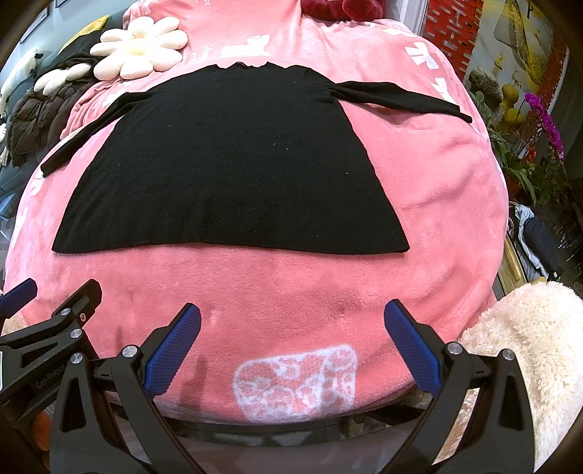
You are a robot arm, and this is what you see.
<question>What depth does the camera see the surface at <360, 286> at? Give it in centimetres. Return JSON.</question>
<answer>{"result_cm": 18.6}</answer>
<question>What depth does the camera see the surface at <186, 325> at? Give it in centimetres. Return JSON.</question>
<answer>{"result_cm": 9.6}</answer>
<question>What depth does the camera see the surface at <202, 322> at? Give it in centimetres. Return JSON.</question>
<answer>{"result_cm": 15.9}</answer>
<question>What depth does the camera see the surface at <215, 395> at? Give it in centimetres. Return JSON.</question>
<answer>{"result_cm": 13.1}</answer>
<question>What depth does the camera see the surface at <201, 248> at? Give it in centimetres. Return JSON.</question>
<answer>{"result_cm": 18.5}</answer>
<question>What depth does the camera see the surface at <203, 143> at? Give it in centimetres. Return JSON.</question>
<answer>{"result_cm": 24.0}</answer>
